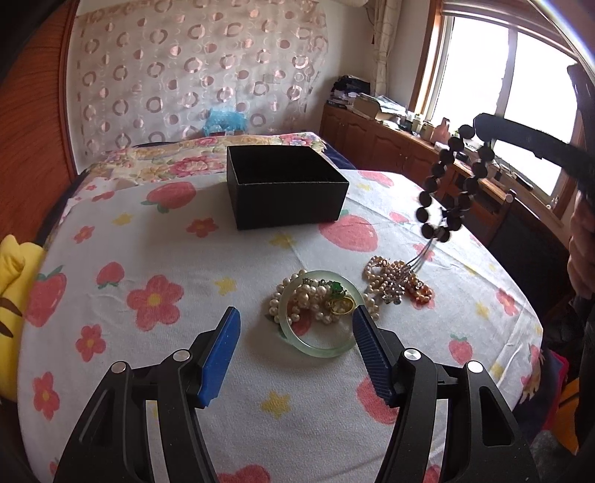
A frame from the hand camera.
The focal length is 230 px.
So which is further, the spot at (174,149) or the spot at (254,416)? Farther: the spot at (174,149)
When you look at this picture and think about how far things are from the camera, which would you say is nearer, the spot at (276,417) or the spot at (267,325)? The spot at (276,417) is nearer.
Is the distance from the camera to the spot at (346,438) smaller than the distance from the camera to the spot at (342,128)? Yes
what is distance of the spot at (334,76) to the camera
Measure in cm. Close to 177.4 centimeters.
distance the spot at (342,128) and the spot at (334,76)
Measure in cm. It comes to 62.6 centimeters.
